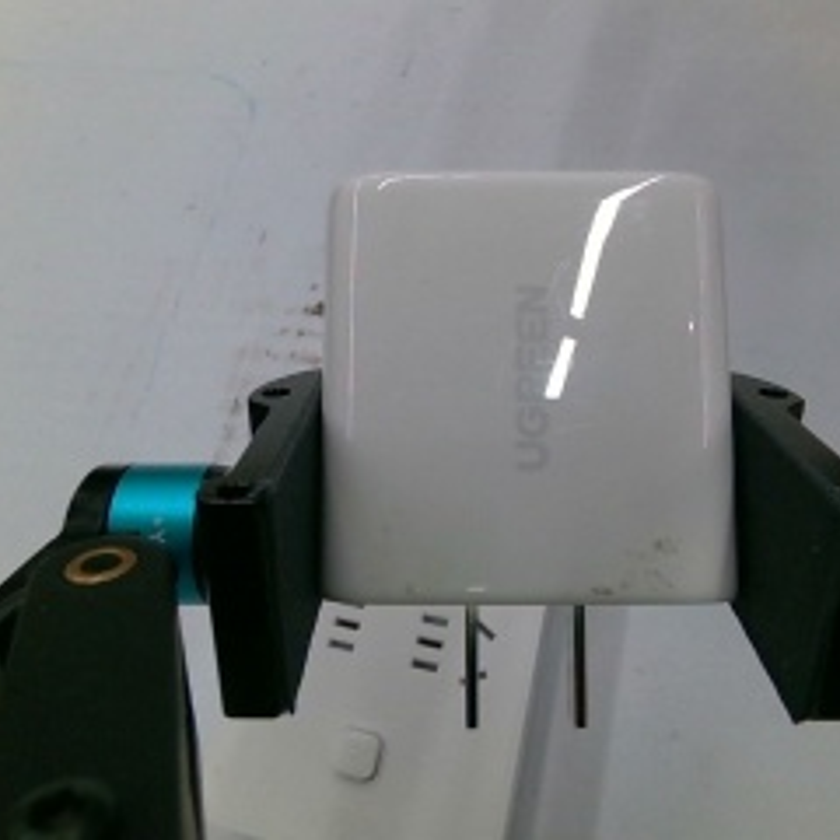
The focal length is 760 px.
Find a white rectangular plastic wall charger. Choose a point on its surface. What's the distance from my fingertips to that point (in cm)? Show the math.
Where the fingertips would meet: pixel (517, 463), depth: about 11.2 cm
White rectangular plastic wall charger: pixel (526, 386), depth: about 9.1 cm
Forward = object depth - fingertip depth = 9.1 - 11.2 = -2.1 cm
Right of the fingertips: about -0.1 cm
Down from the fingertips: about -1.0 cm
Total distance = sqrt(forward^2 + right^2 + down^2) = sqrt((-2.1)^2 + (-0.1)^2 + (-1.0)^2) = 2.3 cm
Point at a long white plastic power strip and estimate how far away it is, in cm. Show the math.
Position in the image: (369, 768)
Edge pixels: (225, 721), (526, 721)
Size in the image = 526 - 225 = 301 px
True size: about 8.3 cm
Distance = focal length * true size / size in the image = 760 * 8.3 / 301 = 21.0 cm
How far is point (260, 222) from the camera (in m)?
0.33
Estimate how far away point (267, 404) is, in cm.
9.7
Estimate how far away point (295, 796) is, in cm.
20.0
